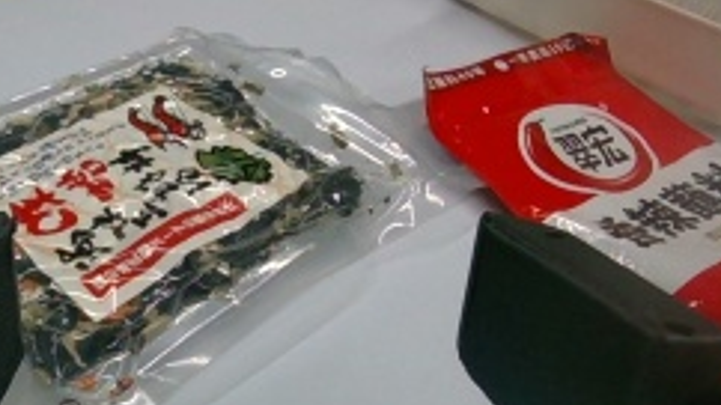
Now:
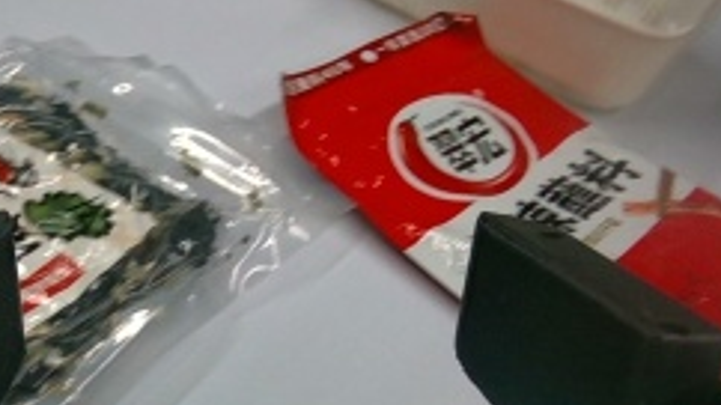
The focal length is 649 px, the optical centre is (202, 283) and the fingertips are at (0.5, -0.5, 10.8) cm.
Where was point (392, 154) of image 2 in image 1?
[521, 148]
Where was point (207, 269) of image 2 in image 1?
[352, 218]
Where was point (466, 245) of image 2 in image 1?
[586, 229]
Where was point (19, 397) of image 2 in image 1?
[191, 298]
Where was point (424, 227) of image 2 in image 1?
[548, 211]
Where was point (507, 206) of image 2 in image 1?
[629, 202]
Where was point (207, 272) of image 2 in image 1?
[352, 221]
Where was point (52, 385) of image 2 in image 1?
[218, 291]
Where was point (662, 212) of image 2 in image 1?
out of view
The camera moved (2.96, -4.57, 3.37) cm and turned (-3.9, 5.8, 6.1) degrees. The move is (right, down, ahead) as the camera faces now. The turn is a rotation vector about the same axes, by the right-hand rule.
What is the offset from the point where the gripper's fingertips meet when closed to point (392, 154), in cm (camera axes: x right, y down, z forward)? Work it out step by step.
Match in image 1: (521, 148)
Lens distortion: small
Without the rotation = (521, 148) rotated by (3.9, -5.8, -6.1) degrees = (430, 79)
Parallax in y = 79 - 154 = -75 px
Pixels from centre = 79 - 283 = -204 px
Depth = (focal length · move down - pixels from centre · move ahead) / parallax = (649 · (-4.57) - (-204) · 3.37) / (-75) = (-2965.93 - (-687.48)) / (-75) = -2278.45 / (-75) = 30.4 cm
Right of the camera = (x - centre x) · depth / focal length = (392 - 202) · 30.4 / 649 = 8.9 cm
Down from the camera = (y - centre y) · depth / focal length = (154 - 283) · 30.4 / 649 = -6.0 cm
From the fingertips = (right, down, depth) - fingertips = (8.9, -6.0, 30.4) - (0.5, -0.5, 10.8) = (8.4, -5.5, 19.6) cm
Between the fingers? no
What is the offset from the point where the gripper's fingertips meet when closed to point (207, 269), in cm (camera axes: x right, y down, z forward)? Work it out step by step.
Match in image 1: (352, 218)
Lens distortion: small
Without the rotation = (352, 218) rotated by (3.9, -5.8, -6.1) degrees = (275, 163)
Parallax in y = 163 - 269 = -106 px
Pixels from centre = 163 - 283 = -120 px
Depth = (focal length · move down - pixels from centre · move ahead) / parallax = (649 · (-4.57) - (-120) · 3.37) / (-106) = (-2965.93 - (-404.4)) / (-106) = -2561.53 / (-106) = 24.2 cm
Right of the camera = (x - centre x) · depth / focal length = (207 - 202) · 24.2 / 649 = 0.2 cm
Down from the camera = (y - centre y) · depth / focal length = (269 - 283) · 24.2 / 649 = -0.5 cm
From the fingertips = (right, down, depth) - fingertips = (0.2, -0.5, 24.2) - (0.5, -0.5, 10.8) = (-0.3, 0.0, 13.4) cm
Between the fingers? no
